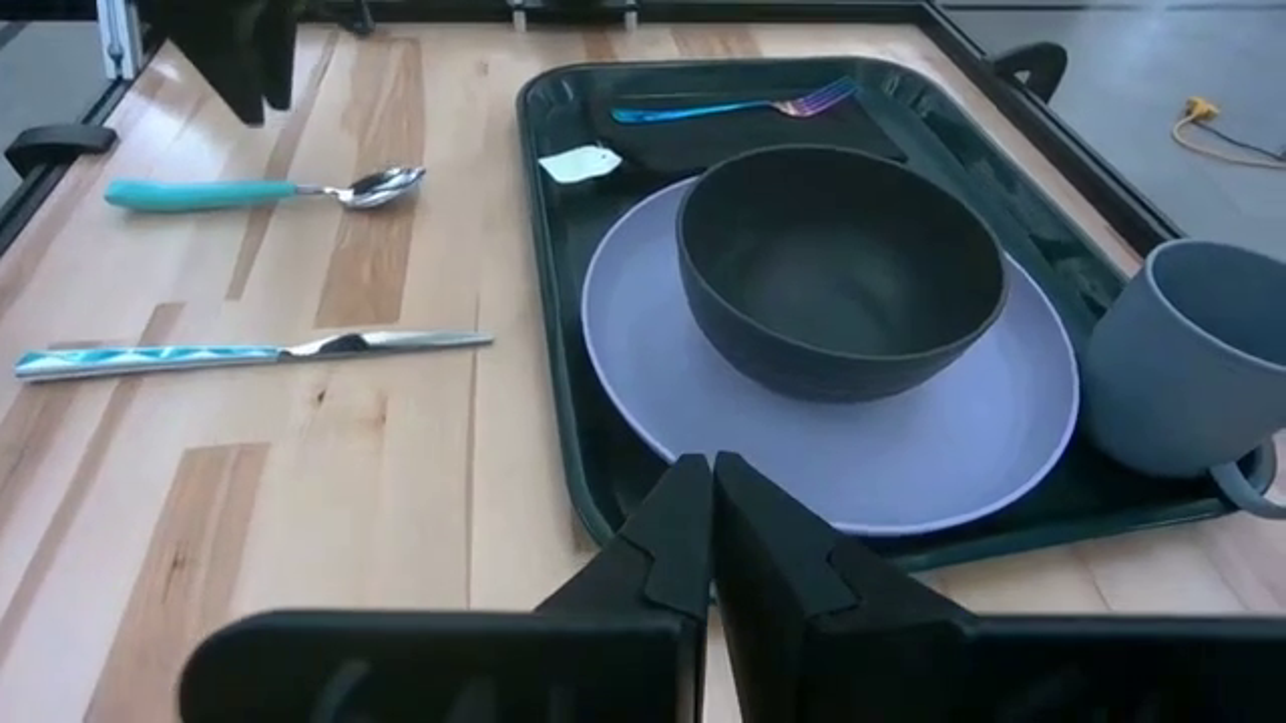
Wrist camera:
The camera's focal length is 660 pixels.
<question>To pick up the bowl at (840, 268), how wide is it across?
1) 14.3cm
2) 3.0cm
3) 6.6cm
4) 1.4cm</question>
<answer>1)</answer>
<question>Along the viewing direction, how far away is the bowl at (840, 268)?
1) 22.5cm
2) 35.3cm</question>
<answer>2)</answer>
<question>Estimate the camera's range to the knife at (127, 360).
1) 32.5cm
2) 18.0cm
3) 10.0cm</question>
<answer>1)</answer>
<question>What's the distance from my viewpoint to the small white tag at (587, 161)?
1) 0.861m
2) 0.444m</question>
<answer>2)</answer>
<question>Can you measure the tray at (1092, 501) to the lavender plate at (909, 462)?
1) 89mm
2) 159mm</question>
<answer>1)</answer>
